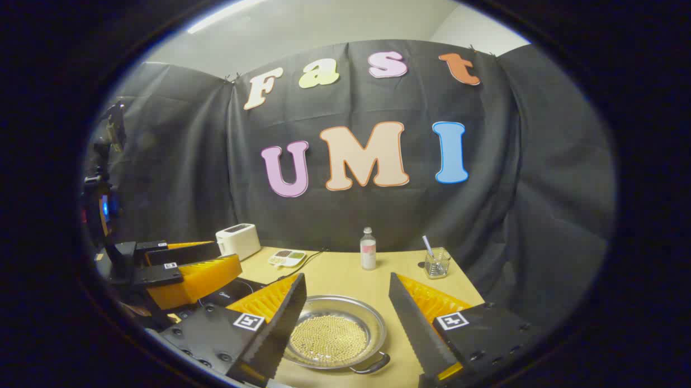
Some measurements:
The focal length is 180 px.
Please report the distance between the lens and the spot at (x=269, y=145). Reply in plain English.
The spot at (x=269, y=145) sits about 33.9 in away.
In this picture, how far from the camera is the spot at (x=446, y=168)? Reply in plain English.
29.0 in or so.
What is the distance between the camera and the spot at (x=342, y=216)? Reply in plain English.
The depth is 33.2 in.
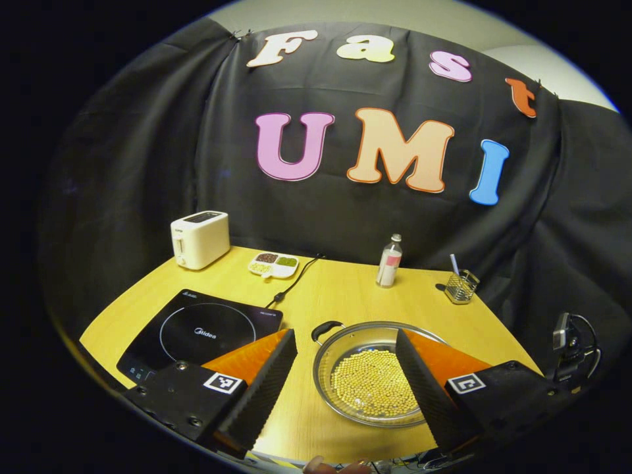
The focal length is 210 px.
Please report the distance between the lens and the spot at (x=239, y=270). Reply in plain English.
The spot at (x=239, y=270) sits about 25.8 in away.
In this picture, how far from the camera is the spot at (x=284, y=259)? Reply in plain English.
29.1 in or so.
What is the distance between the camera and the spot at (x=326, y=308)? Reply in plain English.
The depth is 20.3 in.
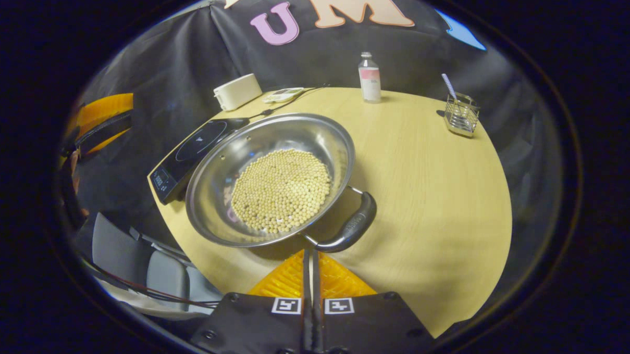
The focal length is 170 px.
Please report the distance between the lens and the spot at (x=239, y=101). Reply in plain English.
The spot at (x=239, y=101) sits about 25.7 in away.
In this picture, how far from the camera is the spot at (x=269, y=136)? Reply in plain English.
12.7 in or so.
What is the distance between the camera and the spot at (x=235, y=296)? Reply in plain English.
The depth is 2.4 in.
